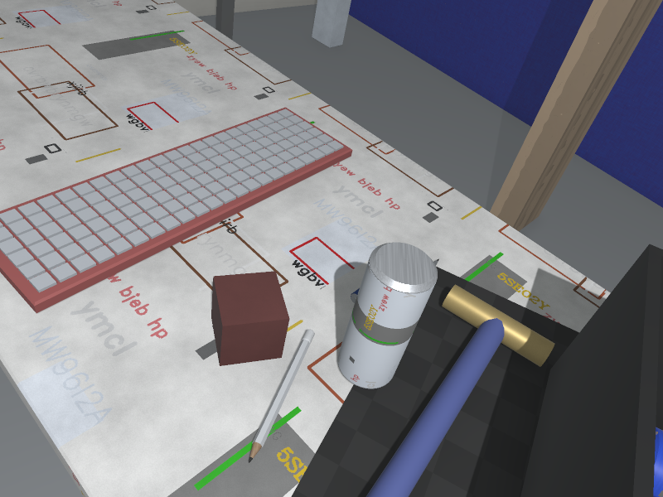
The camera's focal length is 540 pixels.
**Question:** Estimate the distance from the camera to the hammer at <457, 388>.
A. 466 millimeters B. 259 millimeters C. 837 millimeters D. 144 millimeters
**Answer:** A.

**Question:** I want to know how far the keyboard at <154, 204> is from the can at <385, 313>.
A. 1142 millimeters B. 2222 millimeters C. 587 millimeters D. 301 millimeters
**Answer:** D.

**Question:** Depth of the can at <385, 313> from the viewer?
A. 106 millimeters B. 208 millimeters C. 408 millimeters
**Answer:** C.

